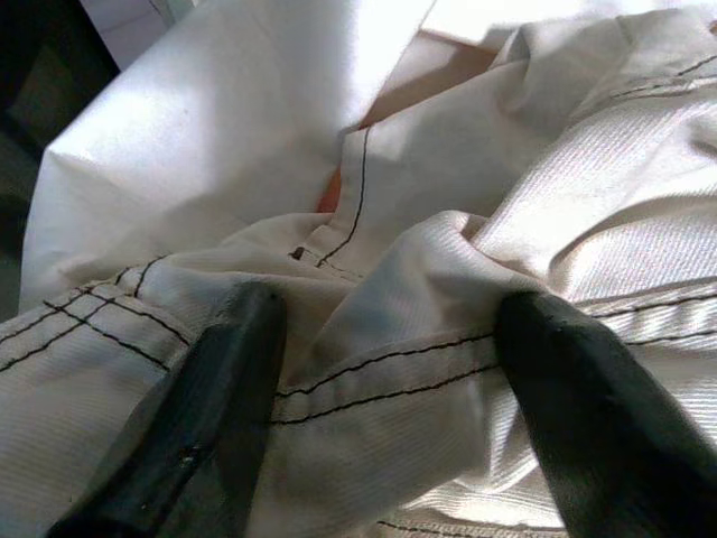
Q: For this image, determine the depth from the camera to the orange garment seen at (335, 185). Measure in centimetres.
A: In this image, the depth of the orange garment seen at (335, 185) is roughly 15.5 cm.
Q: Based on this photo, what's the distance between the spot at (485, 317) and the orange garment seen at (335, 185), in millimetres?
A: As the crow flies, the spot at (485, 317) to the orange garment seen at (335, 185) is 79 mm.
